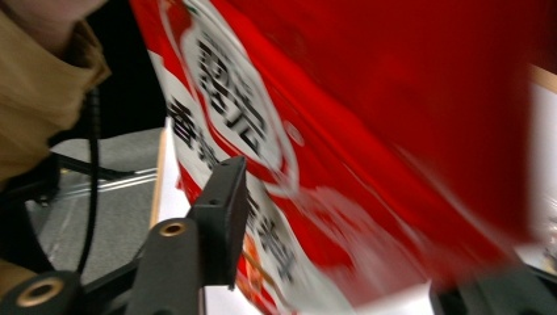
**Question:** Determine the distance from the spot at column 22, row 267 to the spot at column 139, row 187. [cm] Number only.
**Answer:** 95.8

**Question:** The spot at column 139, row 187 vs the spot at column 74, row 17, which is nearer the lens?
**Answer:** spot at column 74, row 17

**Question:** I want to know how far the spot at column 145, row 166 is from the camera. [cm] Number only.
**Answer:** 137.8

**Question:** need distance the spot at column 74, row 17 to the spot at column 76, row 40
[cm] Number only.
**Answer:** 2.6

